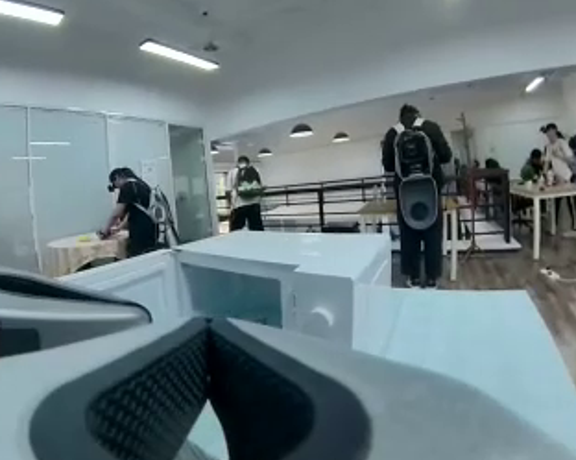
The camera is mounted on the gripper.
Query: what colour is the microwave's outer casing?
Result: the microwave's casing is white.
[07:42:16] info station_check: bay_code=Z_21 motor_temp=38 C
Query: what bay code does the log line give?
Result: the bay code is Z_21.
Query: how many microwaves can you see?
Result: there's one microwave.
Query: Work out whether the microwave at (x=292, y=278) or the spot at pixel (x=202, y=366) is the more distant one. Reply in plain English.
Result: It's the microwave at (x=292, y=278).
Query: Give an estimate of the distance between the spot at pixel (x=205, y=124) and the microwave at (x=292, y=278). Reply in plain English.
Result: Estimated: 472 centimetres.
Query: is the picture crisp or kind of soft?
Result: kind of soft and a bit blurry
